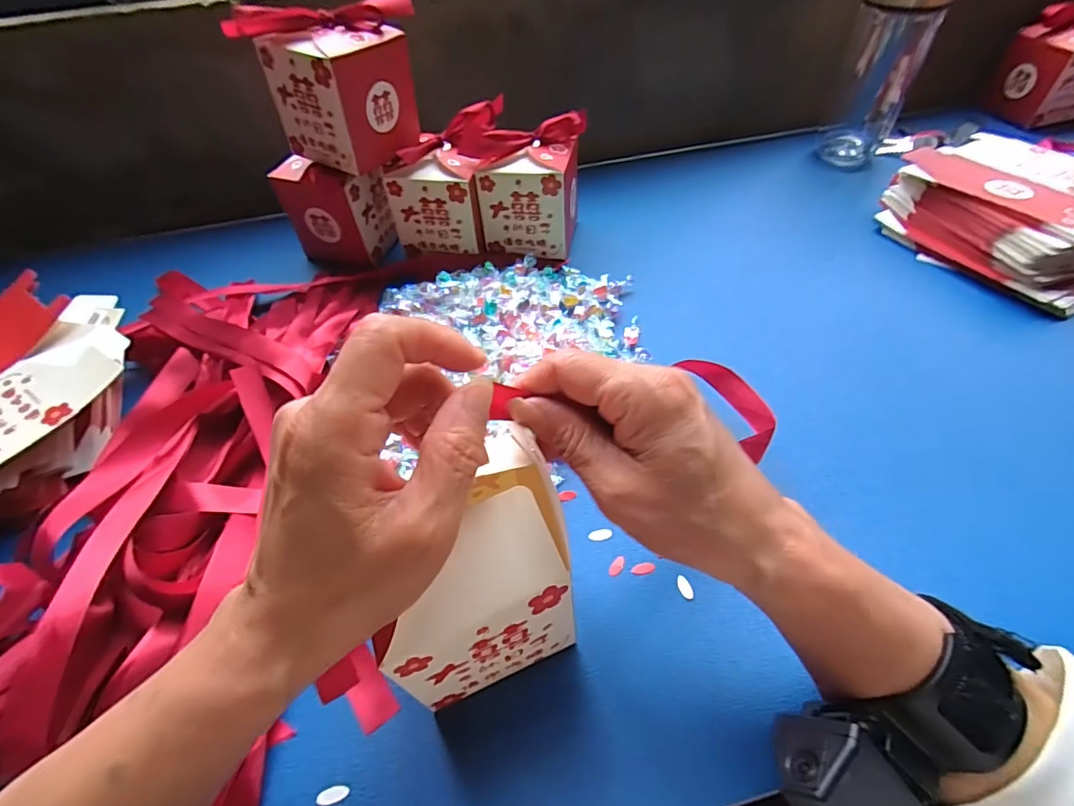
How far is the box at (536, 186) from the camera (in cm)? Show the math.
Opposite edges: (562, 114), (561, 260)
Real span: about 14.0 cm
Span in pixels = sqrt((562 - 561)^2 + (260 - 114)^2) = 146 px
Focal length: about 500 px
Depth = focal length * real span / span in pixels = 500 * 14.0 / 146 = 47.9 cm
